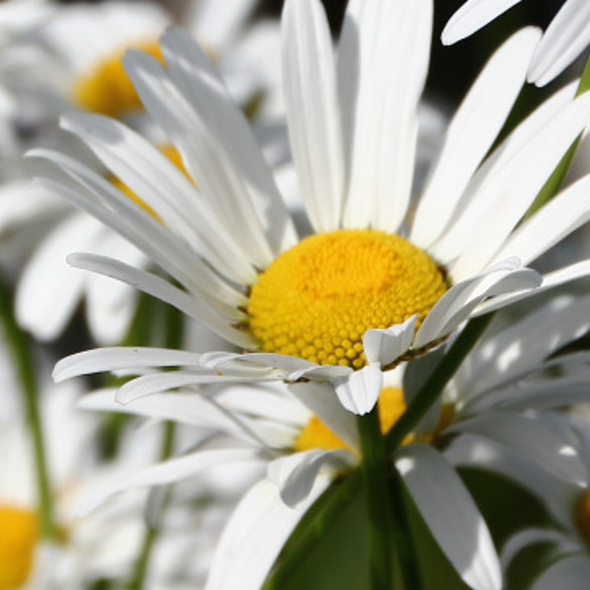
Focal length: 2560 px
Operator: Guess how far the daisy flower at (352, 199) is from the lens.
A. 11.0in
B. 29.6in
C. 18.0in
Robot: A
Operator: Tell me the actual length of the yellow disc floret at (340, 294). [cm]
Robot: 2.0cm.
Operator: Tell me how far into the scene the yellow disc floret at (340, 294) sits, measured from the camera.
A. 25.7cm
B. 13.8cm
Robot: A
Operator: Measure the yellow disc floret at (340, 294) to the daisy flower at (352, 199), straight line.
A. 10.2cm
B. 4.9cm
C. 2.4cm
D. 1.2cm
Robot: C
